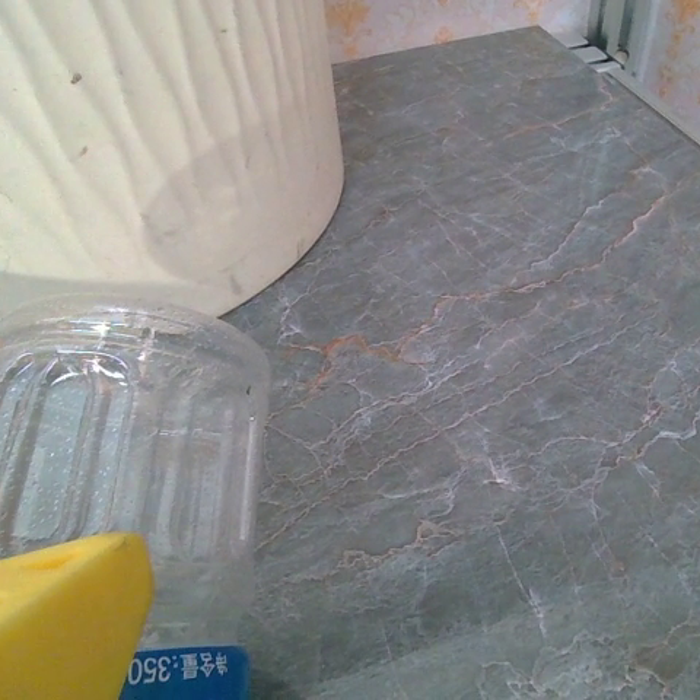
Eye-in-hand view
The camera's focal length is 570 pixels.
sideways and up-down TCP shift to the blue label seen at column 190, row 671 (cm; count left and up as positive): +5.0, -4.0
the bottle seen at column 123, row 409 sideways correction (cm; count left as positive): +7.8
